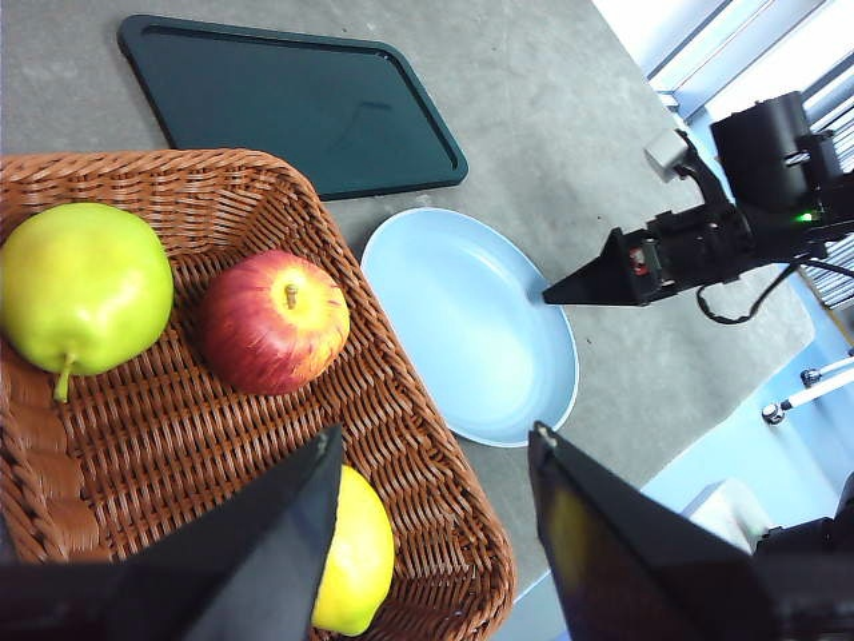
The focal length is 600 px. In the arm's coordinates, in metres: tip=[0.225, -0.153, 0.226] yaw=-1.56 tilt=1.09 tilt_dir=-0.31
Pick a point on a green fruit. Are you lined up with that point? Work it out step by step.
Green fruit: pixel (84, 266)
Spot straight below the gripper: (194, 624)
Error right in the picture ~ -0.090 m
Error up in the picture ~ 0.112 m
Picture right, in the arm's axes = (cos(yaw), sin(yaw)) = (cos(-1.56), sin(-1.56)) = (0.011, -1.000)
Picture up, in the arm's axes = (-sin(yaw), cos(yaw)) = (1.000, 0.011)
Move = error right * picture right + error up * picture up = -0.090 * (0.011, -1.000) + 0.112 * (1.000, 0.011) = (0.111, 0.091) m
Goal = tip + move = (0.225, -0.153) + (0.111, 0.091) = (0.336, -0.062) m
Length of the move = sqrt(0.111**2 + 0.091**2) = 0.144 m
Lined up (within 0.02 m)? 0.144 >= 0.02, so no
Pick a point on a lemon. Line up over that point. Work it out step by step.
Lemon: pixel (360, 560)
Spot straight below the gripper: (194, 624)
Error right in the picture ~ 0.053 m
Error up in the picture ~ 0.020 m
Picture right, in the arm's axes = (cos(yaw), sin(yaw)) = (cos(-1.56), sin(-1.56)) = (0.011, -1.000)
Picture up, in the arm's axes = (-sin(yaw), cos(yaw)) = (1.000, 0.011)
Move = error right * picture right + error up * picture up = 0.053 * (0.011, -1.000) + 0.020 * (1.000, 0.011) = (0.021, -0.053) m
Goal = tip + move = (0.225, -0.153) + (0.021, -0.053) = (0.246, -0.206) m
Length of the move = sqrt(0.021**2 + (-0.053)**2) = 0.057 m
Lined up already (within 0.02 m)? 0.057 >= 0.02, so no
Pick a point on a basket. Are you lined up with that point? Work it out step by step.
Basket: pixel (152, 440)
Spot straight below the gripper: (194, 624)
Error right in the picture ~ -0.041 m
Error up in the picture ~ 0.077 m
Picture right, in the arm's axes = (cos(yaw), sin(yaw)) = (cos(-1.56), sin(-1.56)) = (0.011, -1.000)
Picture up, in the arm's axes = (-sin(yaw), cos(yaw)) = (1.000, 0.011)
Move = error right * picture right + error up * picture up = -0.041 * (0.011, -1.000) + 0.077 * (1.000, 0.011) = (0.077, 0.042) m
Goal = tip + move = (0.225, -0.153) + (0.077, 0.042) = (0.302, -0.111) m
Length of the move = sqrt(0.077**2 + 0.042**2) = 0.088 m
Lined up (within 0.02 m)? 0.088 >= 0.02, so no
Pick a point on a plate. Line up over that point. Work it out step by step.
Plate: pixel (490, 350)
Spot straight below the gripper: (194, 624)
Error right in the picture ~ 0.182 m
Error up in the picture ~ 0.215 m
Picture right, in the arm's axes = (cos(yaw), sin(yaw)) = (cos(-1.56), sin(-1.56)) = (0.011, -1.000)
Picture up, in the arm's axes = (-sin(yaw), cos(yaw)) = (1.000, 0.011)
Move = error right * picture right + error up * picture up = 0.182 * (0.011, -1.000) + 0.215 * (1.000, 0.011) = (0.217, -0.180) m
Goal = tip + move = (0.225, -0.153) + (0.217, -0.180) = (0.442, -0.333) m
Length of the move = sqrt(0.217**2 + (-0.180)**2) = 0.282 m
Lined up already (within 0.02 m)? 0.282 >= 0.02, so no
